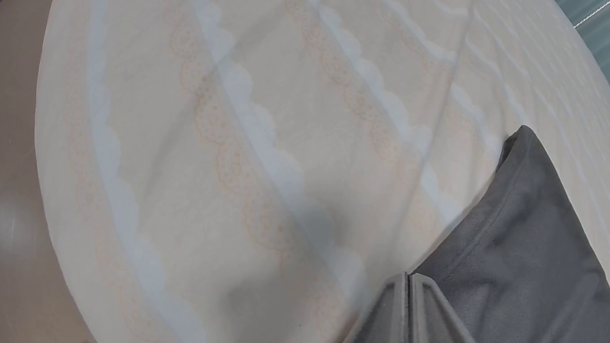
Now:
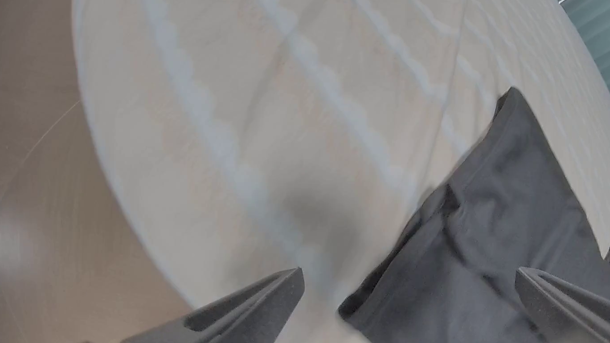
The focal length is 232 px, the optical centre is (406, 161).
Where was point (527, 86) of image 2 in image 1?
[541, 122]
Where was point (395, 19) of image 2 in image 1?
[371, 40]
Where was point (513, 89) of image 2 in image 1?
[524, 128]
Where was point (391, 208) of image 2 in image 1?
[331, 307]
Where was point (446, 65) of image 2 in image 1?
[436, 99]
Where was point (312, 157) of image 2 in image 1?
[222, 234]
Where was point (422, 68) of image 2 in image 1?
[400, 104]
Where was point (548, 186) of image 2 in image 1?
[562, 251]
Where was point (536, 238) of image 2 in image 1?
[542, 321]
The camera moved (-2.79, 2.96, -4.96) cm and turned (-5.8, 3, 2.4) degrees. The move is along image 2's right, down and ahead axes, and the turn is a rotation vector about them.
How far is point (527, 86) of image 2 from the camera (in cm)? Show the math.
Match in image 1: (541, 122)
Lens distortion: too large to triangulate
Estimated depth ≈ 30.9 cm
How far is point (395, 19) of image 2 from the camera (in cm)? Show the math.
Match in image 1: (371, 40)
Lens distortion: too large to triangulate
Estimated depth ≈ 19.8 cm
